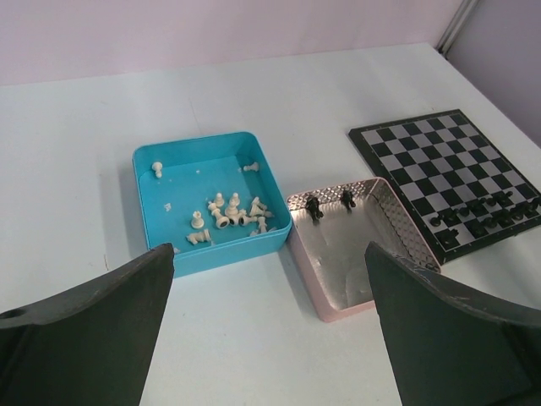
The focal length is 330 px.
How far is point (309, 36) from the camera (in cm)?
72.5
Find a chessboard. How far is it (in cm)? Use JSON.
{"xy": [467, 198], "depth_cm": 55.7}
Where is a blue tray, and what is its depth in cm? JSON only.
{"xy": [201, 167], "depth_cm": 52.7}
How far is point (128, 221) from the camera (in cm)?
45.7
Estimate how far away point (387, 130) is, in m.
0.62
